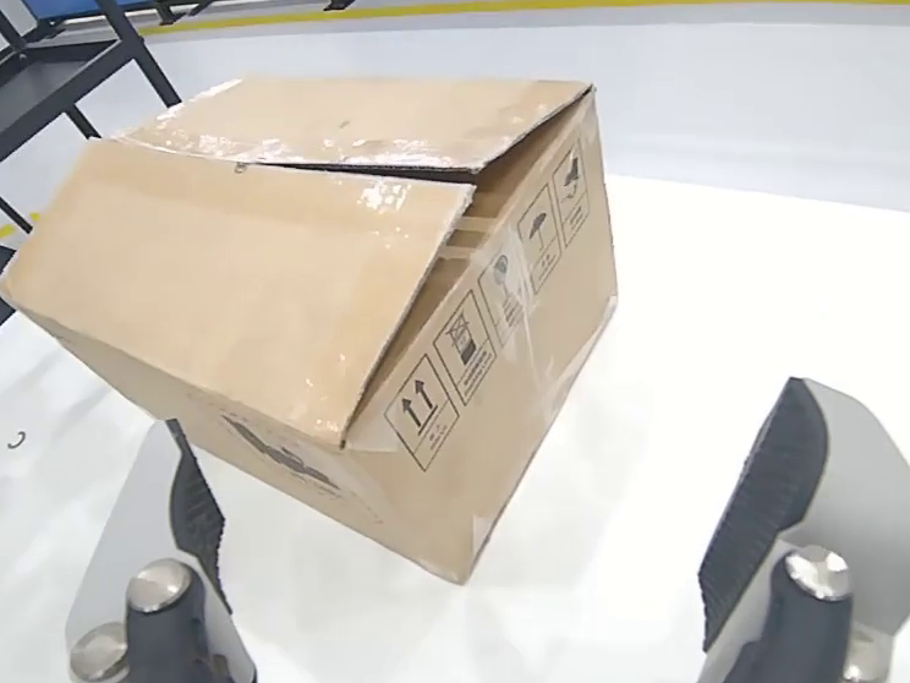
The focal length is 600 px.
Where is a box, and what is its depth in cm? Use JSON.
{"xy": [363, 287], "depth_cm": 24.7}
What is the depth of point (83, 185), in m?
0.37
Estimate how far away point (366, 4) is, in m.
2.73
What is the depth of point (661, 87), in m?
1.73
